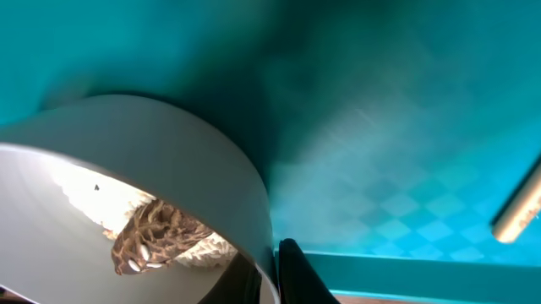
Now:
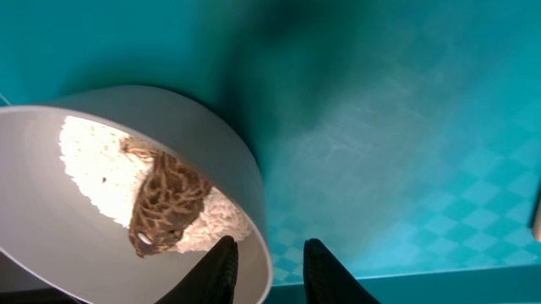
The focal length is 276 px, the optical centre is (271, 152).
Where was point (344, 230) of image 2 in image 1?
[296, 198]
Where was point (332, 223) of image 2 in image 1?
[284, 187]
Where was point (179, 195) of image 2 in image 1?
moved
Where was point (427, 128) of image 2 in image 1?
[436, 84]
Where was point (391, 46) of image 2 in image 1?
out of view
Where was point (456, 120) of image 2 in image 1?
[475, 80]
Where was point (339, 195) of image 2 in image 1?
[301, 153]
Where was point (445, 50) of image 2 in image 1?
out of view
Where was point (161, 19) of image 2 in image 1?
out of view
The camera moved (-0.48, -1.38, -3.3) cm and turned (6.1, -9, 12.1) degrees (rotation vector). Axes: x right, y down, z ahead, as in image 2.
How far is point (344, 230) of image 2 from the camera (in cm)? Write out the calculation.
In image 1: (296, 198)
Lens distortion: small
With the camera's turn undone = (296, 198) rotated by (-6.1, 9, -12.1) degrees = (354, 219)
Shift in y = 219 - 230 = -11 px
Pixels from centre = 219 - 152 = 67 px
Depth = (focal length * move down - pixels from centre * move ahead) / shift = (276 * (-1.38) - 67 * (-3.3)) / (-11) = (-380.88 - (-221.1)) / (-11) = -159.78 / (-11) = 14.5 cm
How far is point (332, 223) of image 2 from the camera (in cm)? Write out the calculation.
In image 1: (284, 187)
Lens distortion: small
With the camera's turn undone = (284, 187) rotated by (-6.1, 9, -12.1) degrees = (339, 210)
Shift in y = 210 - 223 = -13 px
Pixels from centre = 210 - 152 = 58 px
Depth = (focal length * move down - pixels from centre * move ahead) / shift = (276 * (-1.38) - 58 * (-3.3)) / (-13) = (-380.88 - (-191.4)) / (-13) = -189.48 / (-13) = 14.6 cm
